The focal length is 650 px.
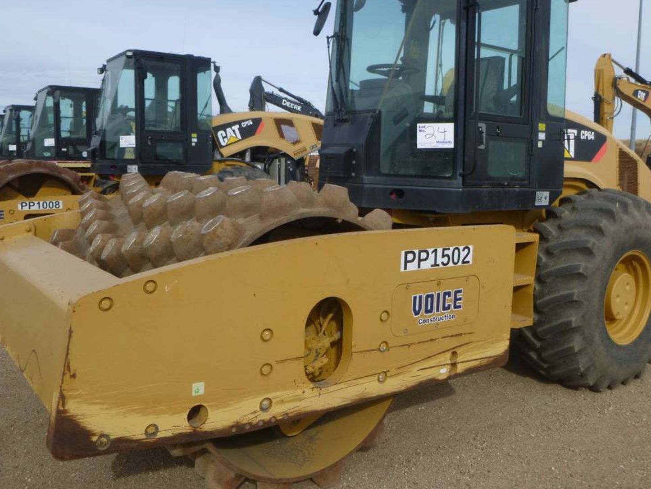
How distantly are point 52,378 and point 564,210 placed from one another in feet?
10.0

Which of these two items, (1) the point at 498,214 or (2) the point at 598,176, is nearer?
(1) the point at 498,214

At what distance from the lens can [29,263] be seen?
2.60 metres

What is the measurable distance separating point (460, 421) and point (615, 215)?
1526 mm

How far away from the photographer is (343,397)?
2.58 m

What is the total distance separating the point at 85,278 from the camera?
7.31ft

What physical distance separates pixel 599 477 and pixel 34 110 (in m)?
14.0

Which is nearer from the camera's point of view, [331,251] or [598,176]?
[331,251]

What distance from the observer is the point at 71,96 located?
1336 cm

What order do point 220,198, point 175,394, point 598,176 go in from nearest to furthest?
point 175,394, point 220,198, point 598,176

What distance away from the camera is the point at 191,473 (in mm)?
3005

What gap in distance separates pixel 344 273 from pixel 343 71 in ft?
6.23

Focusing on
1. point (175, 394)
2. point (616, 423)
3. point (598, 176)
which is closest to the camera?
point (175, 394)

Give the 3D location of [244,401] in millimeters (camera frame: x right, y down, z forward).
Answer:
(-281, 543, 2285)

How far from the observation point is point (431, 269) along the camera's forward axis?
2.85m

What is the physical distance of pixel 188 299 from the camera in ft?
6.93

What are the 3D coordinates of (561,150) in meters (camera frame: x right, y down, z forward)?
(1.46, -0.58, 4.01)

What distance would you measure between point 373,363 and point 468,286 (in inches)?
25.6

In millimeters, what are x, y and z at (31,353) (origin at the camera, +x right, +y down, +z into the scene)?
(-1004, 371, 2256)

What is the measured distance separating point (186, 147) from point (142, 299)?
313 inches

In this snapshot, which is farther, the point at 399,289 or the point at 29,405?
the point at 29,405

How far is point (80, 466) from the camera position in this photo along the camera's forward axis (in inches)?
122

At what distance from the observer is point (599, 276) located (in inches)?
148
